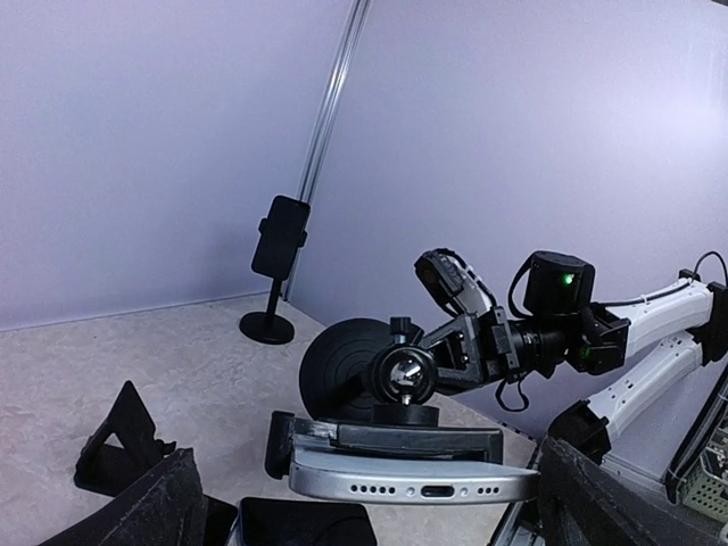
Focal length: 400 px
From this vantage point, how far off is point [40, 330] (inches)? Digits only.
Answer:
20.2
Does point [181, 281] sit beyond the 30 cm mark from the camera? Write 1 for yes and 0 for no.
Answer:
1
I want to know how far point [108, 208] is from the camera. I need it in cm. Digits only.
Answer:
60.0
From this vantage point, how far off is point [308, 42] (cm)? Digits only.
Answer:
80.9
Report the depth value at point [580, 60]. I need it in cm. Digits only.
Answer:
61.3
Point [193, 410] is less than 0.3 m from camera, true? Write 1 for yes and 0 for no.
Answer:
0
